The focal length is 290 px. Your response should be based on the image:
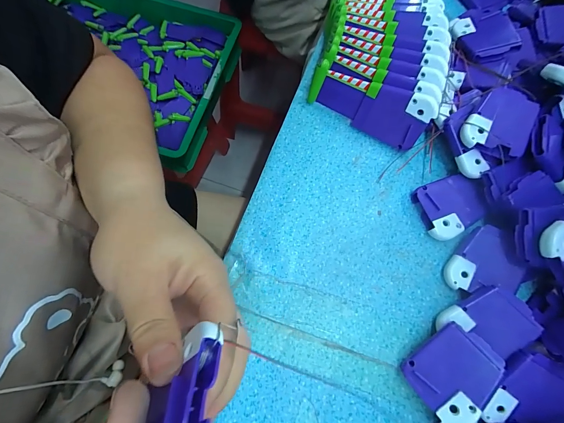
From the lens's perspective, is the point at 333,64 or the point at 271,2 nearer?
the point at 333,64

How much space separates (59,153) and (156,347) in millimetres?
156

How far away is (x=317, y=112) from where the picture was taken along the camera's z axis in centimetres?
31.1

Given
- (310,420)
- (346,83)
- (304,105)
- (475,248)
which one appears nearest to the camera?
(310,420)

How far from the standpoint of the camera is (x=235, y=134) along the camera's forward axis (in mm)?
1121

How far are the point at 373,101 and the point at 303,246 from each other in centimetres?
15.3

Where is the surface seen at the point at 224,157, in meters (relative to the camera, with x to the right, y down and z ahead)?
(-0.222, -0.206, 1.126)

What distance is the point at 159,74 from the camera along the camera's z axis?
2.012 ft

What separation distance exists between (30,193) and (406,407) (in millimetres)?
302

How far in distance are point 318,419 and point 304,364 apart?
0.039m

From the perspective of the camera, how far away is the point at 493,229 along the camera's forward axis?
249 mm

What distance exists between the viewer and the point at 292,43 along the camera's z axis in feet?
2.142

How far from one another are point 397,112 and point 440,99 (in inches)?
1.44

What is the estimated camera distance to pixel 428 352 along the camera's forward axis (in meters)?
0.221

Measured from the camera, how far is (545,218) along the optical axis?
0.225 metres

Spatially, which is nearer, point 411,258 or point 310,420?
point 310,420

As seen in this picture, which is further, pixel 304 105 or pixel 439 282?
pixel 304 105

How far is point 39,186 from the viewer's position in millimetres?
188

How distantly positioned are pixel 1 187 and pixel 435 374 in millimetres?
308

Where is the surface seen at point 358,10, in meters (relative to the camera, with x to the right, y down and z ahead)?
(0.082, -0.216, 0.316)

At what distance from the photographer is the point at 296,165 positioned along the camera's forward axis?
290 millimetres

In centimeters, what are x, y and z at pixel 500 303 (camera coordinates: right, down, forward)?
(17.1, 7.2, 23.0)

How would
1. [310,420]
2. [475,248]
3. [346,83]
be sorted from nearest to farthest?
[310,420]
[475,248]
[346,83]
